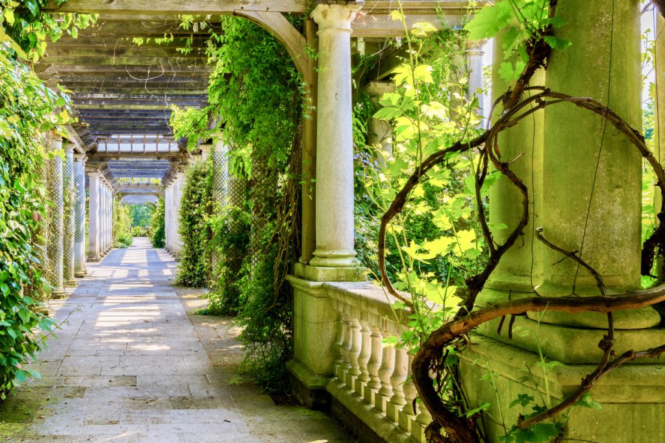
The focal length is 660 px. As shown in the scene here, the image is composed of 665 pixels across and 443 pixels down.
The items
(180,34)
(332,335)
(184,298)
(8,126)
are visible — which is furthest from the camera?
(184,298)

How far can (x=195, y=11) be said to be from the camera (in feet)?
18.0

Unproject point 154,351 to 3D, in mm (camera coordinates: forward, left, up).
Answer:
(7211, 1942, -1415)

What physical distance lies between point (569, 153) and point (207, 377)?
4.80m

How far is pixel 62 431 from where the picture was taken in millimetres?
4301

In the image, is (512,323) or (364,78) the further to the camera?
(364,78)

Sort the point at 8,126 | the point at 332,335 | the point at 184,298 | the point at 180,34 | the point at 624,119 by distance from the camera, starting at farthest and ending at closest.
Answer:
the point at 184,298 → the point at 180,34 → the point at 332,335 → the point at 8,126 → the point at 624,119

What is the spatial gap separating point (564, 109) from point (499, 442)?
40.5 inches

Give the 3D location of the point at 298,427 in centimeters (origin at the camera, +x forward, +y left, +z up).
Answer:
(460, 24, -143)

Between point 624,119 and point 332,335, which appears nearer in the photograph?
point 624,119

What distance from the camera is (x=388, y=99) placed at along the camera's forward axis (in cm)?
232

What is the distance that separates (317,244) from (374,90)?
456 centimetres

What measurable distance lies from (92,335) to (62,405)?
3.29 metres

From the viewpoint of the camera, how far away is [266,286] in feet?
19.7

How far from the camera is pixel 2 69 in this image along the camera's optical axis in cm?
459

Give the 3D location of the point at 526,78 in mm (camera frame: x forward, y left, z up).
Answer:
(1944, -571, 422)

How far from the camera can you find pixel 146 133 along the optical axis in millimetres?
17016

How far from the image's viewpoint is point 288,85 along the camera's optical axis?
5.77m

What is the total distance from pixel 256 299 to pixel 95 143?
12964 mm

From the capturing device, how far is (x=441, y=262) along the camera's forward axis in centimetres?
660

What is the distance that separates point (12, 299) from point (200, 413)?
157 cm

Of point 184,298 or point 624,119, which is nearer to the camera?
point 624,119

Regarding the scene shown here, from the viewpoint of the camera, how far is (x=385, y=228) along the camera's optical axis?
2.40 meters
